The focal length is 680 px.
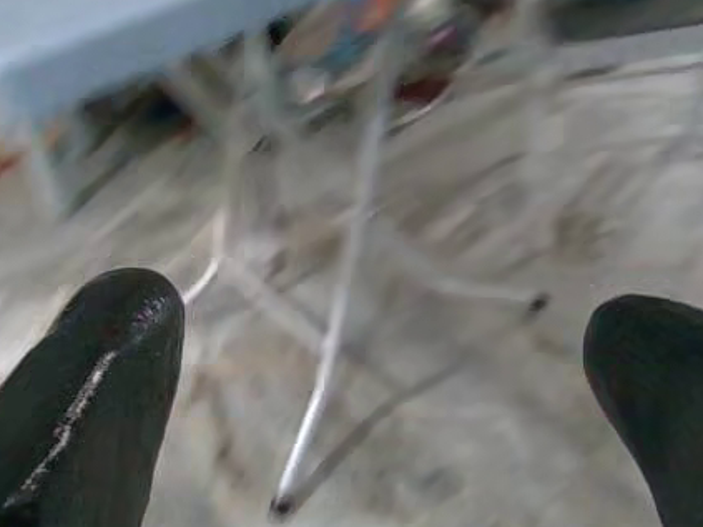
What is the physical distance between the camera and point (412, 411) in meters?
1.032

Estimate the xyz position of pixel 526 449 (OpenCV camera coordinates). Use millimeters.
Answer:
(247, 264, 950)

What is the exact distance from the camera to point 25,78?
1.566 feet

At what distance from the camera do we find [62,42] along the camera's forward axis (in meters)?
0.487

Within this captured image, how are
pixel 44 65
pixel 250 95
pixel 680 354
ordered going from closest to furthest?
1. pixel 680 354
2. pixel 44 65
3. pixel 250 95

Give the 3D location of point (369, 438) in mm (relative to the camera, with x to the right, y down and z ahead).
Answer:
(27, 262, 1008)

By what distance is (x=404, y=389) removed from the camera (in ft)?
3.509

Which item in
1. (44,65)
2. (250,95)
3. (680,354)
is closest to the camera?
(680,354)

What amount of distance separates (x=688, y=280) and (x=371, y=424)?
60.2 cm

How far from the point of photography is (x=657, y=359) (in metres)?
0.088

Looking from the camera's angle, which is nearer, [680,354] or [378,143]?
[680,354]

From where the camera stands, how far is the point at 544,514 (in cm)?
87.9

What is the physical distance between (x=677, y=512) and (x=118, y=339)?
0.228ft

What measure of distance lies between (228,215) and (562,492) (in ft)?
2.280

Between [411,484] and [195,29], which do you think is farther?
[411,484]

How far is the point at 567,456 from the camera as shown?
933mm

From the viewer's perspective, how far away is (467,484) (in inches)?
36.45

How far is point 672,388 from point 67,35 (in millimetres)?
515

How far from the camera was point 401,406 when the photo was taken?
3.426ft

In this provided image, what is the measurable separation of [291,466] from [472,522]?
0.856 ft

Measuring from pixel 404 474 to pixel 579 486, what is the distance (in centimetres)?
23.7

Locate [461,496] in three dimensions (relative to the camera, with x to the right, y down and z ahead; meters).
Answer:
(0.150, 0.318, 0.915)

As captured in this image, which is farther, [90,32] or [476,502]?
[476,502]
